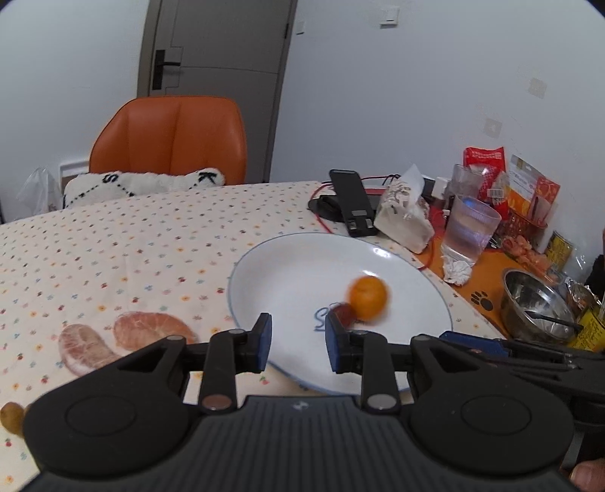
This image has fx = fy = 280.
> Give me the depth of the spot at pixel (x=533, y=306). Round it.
About 12 inches.
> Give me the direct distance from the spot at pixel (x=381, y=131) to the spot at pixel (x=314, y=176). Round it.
About 20 inches.
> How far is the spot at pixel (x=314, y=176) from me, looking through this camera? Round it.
About 57 inches.
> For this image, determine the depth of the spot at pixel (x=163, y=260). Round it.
About 12 inches.
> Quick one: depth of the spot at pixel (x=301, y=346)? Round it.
About 9 inches.
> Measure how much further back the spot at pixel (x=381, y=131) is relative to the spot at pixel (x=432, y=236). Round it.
About 24 inches.
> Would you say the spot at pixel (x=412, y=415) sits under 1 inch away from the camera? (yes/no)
No.
